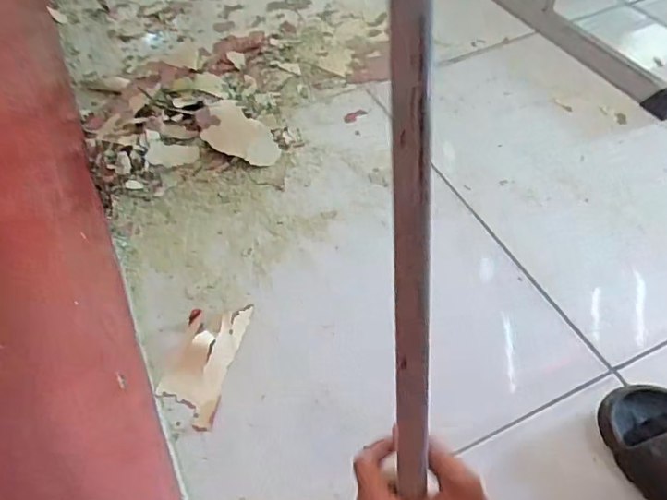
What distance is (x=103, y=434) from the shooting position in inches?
21.17

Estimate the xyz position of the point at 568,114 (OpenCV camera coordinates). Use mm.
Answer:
(380, -219, 849)

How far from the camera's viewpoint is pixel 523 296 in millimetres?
721

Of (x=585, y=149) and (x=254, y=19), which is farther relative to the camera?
(x=254, y=19)

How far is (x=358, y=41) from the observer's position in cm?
101.7

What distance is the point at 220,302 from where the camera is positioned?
0.660 metres

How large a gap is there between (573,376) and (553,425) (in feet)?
0.619

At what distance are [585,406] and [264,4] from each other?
98.8cm

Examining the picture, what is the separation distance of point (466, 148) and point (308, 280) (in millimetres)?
343

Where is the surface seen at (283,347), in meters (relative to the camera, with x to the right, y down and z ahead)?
(-0.059, 0.114, 0.614)

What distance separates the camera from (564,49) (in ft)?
3.216

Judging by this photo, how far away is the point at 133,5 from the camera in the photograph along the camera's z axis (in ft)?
3.787

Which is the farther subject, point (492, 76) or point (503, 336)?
point (492, 76)

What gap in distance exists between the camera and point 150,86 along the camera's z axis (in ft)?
2.941

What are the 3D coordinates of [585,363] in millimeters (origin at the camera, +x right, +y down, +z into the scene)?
(340, 154, 710)

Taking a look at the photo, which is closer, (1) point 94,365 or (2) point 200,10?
(1) point 94,365

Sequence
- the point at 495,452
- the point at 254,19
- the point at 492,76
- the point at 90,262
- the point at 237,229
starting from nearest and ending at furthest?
the point at 495,452 → the point at 90,262 → the point at 237,229 → the point at 492,76 → the point at 254,19

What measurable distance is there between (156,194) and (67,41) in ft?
1.700

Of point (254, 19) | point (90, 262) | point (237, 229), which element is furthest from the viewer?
point (254, 19)

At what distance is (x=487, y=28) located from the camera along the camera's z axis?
3.321 ft

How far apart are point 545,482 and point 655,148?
52.4 centimetres

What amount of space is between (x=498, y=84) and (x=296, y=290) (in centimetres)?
53.9

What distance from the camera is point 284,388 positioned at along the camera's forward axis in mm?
588
